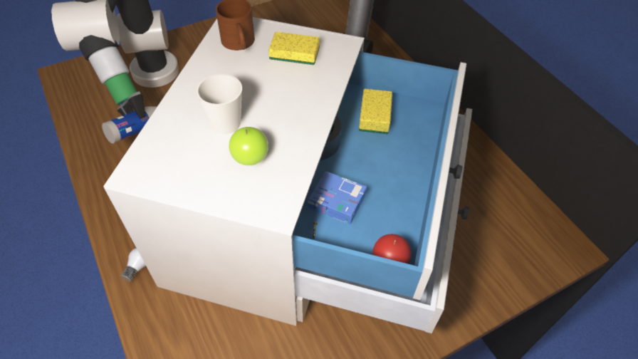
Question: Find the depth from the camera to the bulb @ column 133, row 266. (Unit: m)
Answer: 1.113

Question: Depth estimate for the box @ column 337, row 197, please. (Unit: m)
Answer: 0.936

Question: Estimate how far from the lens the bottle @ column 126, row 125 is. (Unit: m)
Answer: 1.166

